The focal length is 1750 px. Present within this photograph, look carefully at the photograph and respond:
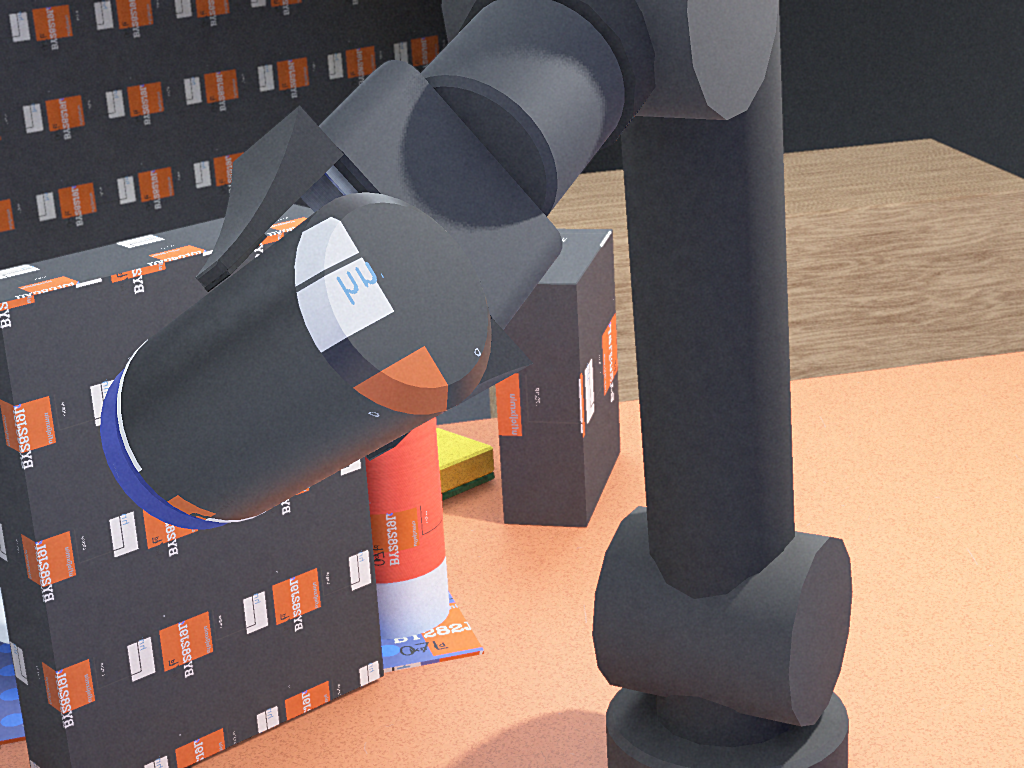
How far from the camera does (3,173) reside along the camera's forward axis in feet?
13.670

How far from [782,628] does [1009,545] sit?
0.404 m

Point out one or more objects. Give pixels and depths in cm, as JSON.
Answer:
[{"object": "box", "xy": [563, 389], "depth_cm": 125.1}]

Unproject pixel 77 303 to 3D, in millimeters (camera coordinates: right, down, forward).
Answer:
(-221, -41, 886)

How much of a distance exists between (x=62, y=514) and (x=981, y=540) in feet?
2.135

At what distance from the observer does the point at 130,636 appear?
3.123ft

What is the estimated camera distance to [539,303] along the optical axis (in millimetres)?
1233

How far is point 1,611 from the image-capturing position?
1.170m

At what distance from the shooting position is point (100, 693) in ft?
3.107

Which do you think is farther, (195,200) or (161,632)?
(195,200)

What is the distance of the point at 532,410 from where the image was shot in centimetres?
126.2

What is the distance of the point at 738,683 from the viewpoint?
35.25 inches

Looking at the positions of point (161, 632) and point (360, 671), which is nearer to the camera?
point (161, 632)

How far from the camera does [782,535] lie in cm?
89.5

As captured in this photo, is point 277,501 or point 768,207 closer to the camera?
point 277,501

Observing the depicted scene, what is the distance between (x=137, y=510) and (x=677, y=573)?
0.952 feet

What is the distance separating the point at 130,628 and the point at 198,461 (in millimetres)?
431

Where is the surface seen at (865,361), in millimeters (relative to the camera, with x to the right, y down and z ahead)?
(553, -35, 2732)
